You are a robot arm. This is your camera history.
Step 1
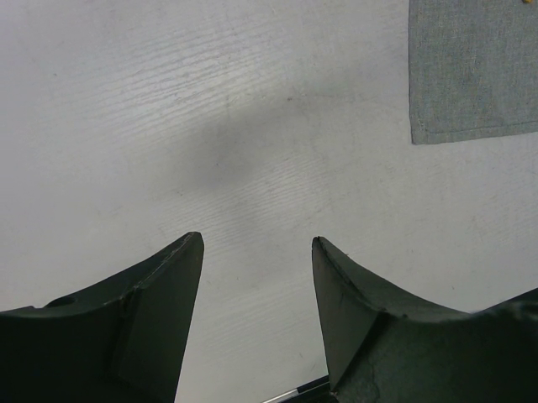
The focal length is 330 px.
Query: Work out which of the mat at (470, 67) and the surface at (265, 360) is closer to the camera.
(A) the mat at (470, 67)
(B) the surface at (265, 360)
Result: (A) the mat at (470, 67)
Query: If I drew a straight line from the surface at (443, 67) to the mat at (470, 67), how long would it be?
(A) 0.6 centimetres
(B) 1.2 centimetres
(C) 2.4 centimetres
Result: (C) 2.4 centimetres
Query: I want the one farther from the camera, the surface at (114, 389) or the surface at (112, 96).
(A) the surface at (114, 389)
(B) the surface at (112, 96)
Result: (B) the surface at (112, 96)
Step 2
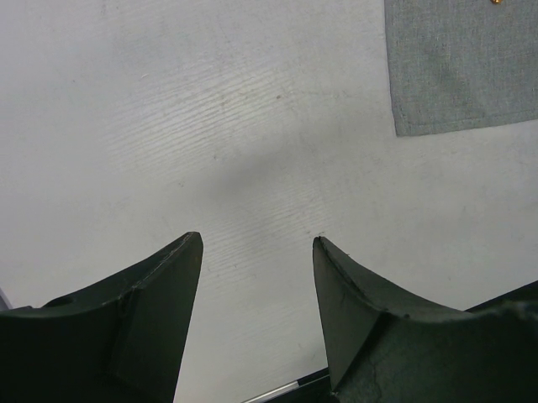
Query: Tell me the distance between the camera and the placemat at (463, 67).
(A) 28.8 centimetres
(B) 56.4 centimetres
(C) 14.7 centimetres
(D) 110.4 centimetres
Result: (A) 28.8 centimetres
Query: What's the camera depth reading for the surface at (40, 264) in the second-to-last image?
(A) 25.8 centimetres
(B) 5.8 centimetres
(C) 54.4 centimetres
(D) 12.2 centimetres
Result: (A) 25.8 centimetres
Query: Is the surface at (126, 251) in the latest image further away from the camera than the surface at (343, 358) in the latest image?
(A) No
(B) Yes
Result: (B) Yes
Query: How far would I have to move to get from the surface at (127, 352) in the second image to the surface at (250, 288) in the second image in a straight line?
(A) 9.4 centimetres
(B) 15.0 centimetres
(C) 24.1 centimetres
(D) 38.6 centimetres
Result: (C) 24.1 centimetres
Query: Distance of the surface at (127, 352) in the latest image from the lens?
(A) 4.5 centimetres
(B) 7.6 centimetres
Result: (B) 7.6 centimetres
